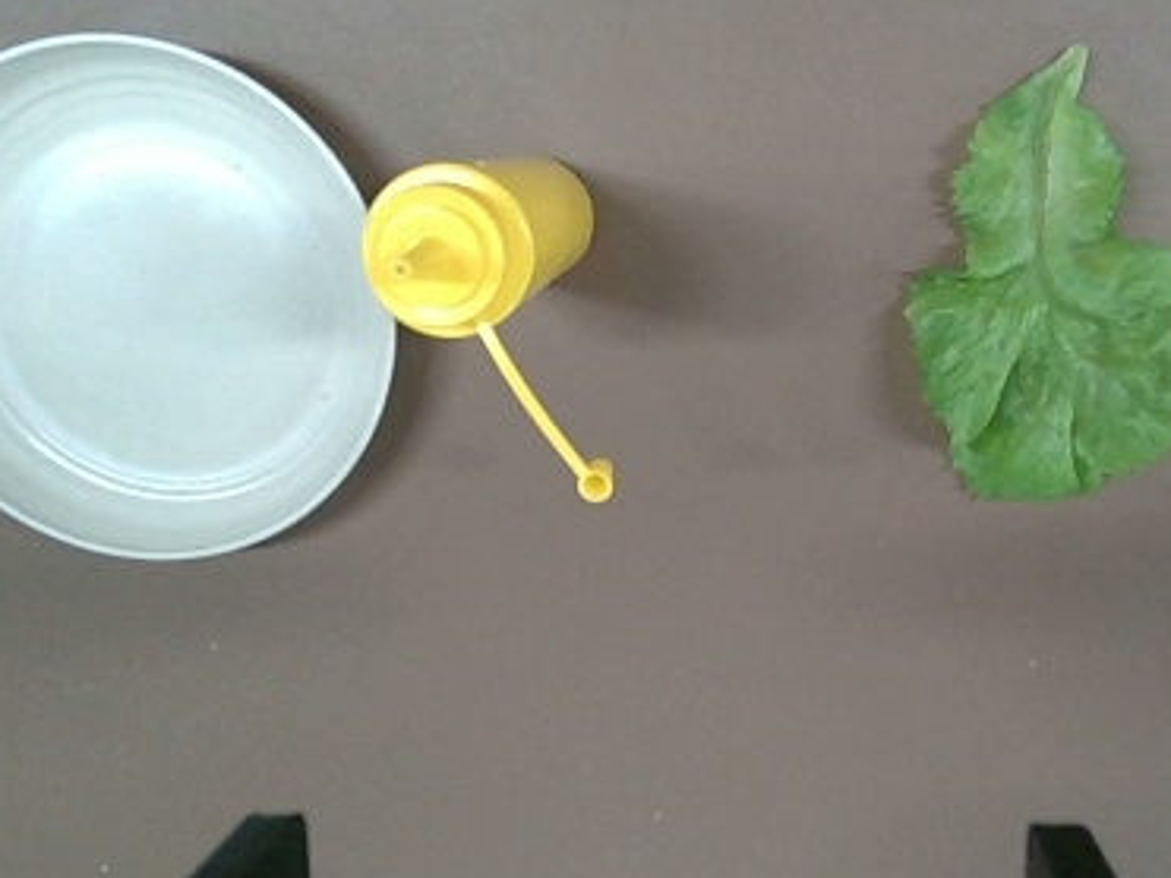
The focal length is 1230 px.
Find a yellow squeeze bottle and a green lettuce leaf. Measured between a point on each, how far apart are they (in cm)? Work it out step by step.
Yellow squeeze bottle: at (468, 241), depth ≈ 32.2 cm
Green lettuce leaf: at (1062, 345), depth ≈ 46.5 cm
Gap across the image ≈ 19.3 cm
Depth gap = 46.5 − 32.2 = 14.3 cm
Total distance = √(gap across the image² + depth gap²) = √(19.3² + 14.3²) = 24.0 cm
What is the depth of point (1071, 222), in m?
0.445
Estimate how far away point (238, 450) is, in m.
0.483
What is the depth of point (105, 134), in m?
0.455
